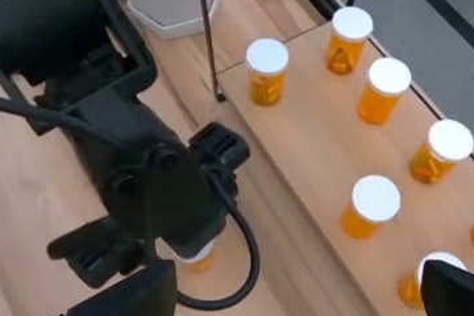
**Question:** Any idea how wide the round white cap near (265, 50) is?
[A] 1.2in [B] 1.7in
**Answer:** [B]

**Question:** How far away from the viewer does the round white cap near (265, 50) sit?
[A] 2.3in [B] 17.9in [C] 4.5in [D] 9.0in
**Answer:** [B]

